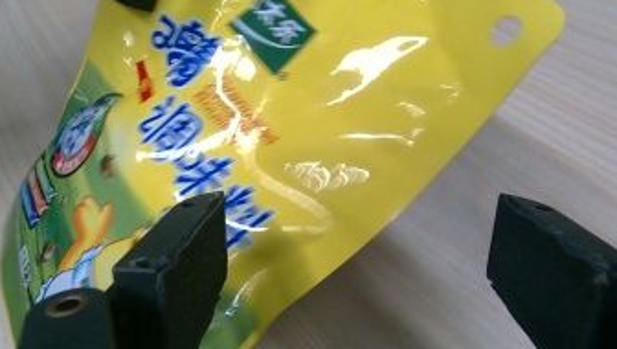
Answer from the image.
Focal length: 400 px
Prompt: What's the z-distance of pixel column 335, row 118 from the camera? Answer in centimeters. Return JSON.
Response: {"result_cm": 12.1}

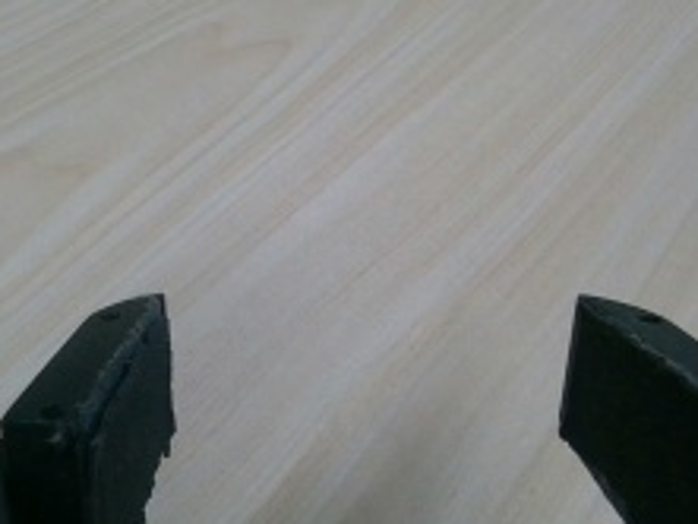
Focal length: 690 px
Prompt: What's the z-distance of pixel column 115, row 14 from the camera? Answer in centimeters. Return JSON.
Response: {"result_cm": 22.3}

